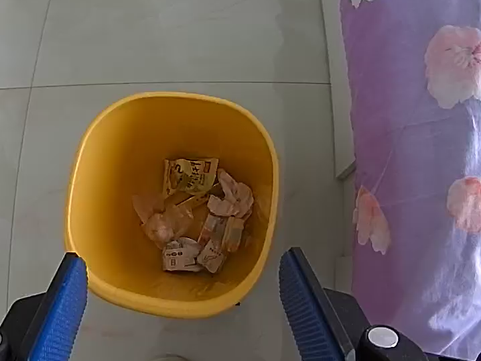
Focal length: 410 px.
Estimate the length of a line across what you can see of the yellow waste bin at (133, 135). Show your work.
True size ≈ 22.6 cm
Opposite edges: (158, 315), (186, 93)
Size in the image = √((186 − 158)² + (315 − 93)²) = 224 px
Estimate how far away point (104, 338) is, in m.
0.728
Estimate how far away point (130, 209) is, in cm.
58.3
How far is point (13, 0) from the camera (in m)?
0.967
